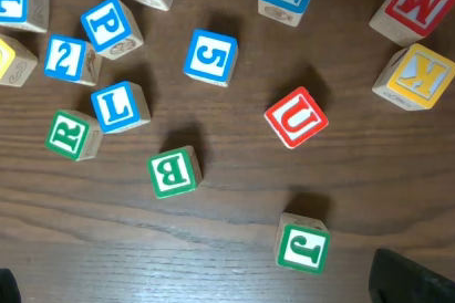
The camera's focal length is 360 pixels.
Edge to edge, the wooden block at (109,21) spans 34 millimetres.
